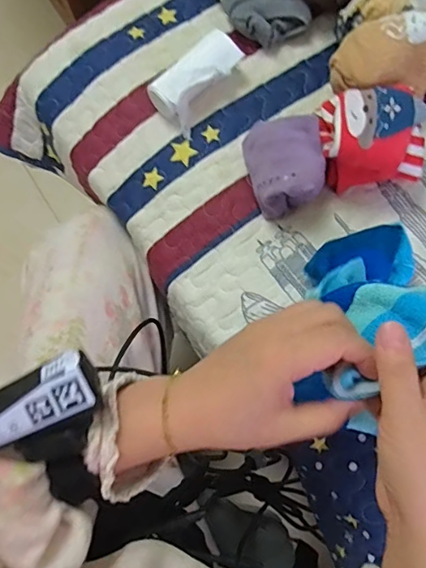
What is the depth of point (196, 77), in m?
0.457
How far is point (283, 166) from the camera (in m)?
0.412
